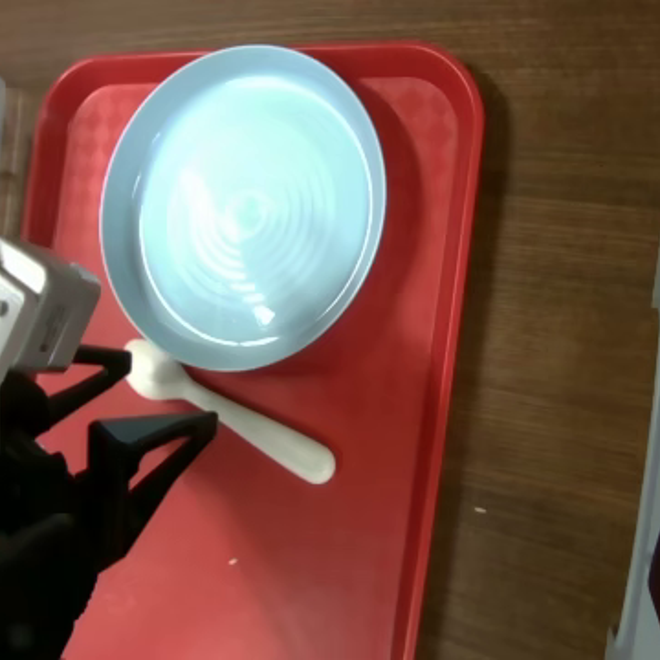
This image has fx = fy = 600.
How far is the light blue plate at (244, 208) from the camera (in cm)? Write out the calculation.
Real size ≈ 18.3 cm
Edges: (243, 46), (243, 369)
Size in the image = 369 − 46 = 323 px
Distance = focal length × real size / size in the image = 600 × 18.3 / 323 = 34.0 cm
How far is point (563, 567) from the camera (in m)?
0.288
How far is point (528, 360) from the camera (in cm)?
29.8
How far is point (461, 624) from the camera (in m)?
0.303
